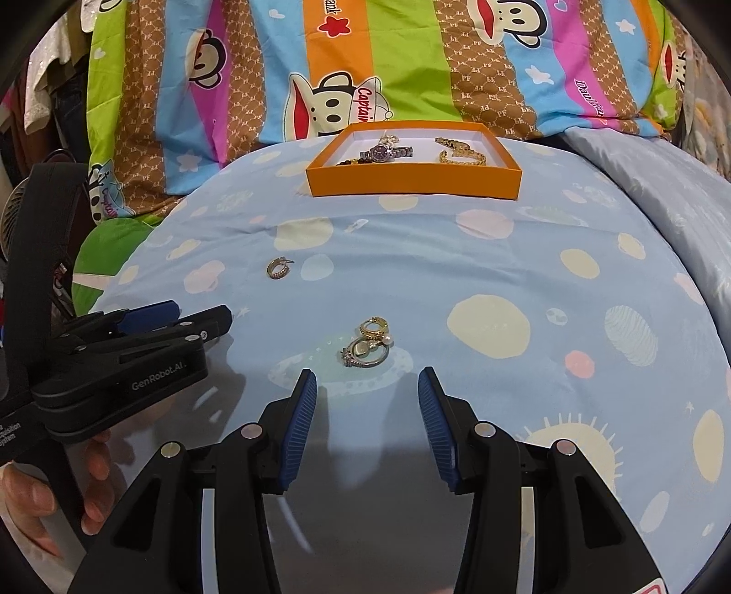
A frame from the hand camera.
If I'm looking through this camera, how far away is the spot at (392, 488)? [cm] 10.1 centimeters or so.
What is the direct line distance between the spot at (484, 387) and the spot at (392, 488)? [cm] Around 6.4 centimeters.
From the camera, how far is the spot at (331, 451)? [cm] The spot at (331, 451) sits about 11.5 centimeters away.
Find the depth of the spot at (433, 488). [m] Depth: 0.099 meters.
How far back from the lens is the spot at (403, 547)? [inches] Close to 3.3 inches.
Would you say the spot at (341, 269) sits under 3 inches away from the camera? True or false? false
